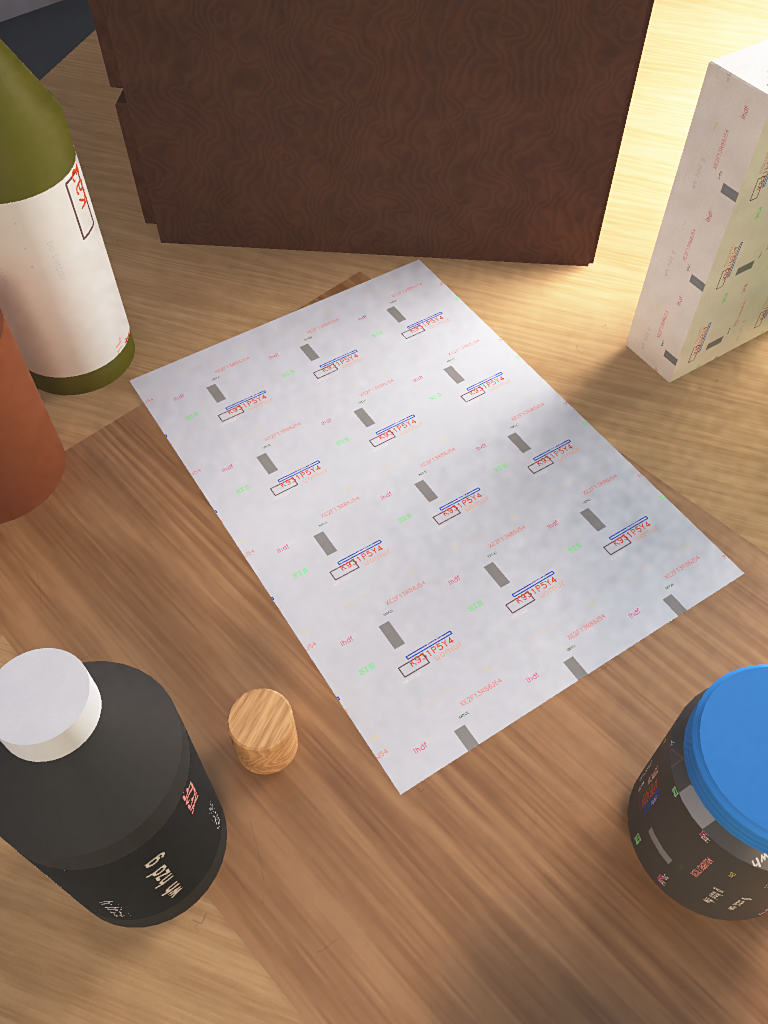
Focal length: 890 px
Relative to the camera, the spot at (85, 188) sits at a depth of forty-six centimetres.
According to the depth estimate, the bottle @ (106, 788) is twenty-seven centimetres from the camera.
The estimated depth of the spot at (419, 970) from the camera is thirty-five centimetres.
